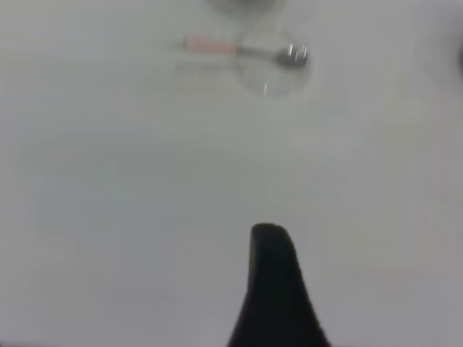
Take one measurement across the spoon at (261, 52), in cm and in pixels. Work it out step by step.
Real span ≈ 13.8 cm
Opposite edges: (184, 47), (308, 56)
Span in pixels = √((308 - 184)² + (56 - 47)²) = 124 px
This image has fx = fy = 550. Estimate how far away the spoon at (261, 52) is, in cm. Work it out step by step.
Distance from the camera = focal length · real span / span in pixels = 550 · 13.8 / 124 = 61.2 cm
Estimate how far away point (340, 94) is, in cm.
59.4
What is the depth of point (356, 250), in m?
0.52
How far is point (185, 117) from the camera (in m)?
0.56
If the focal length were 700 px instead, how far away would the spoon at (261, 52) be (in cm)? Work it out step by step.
Distance from the camera = focal length · real span / span in pixels = 700 · 13.8 / 124 = 77.9 cm
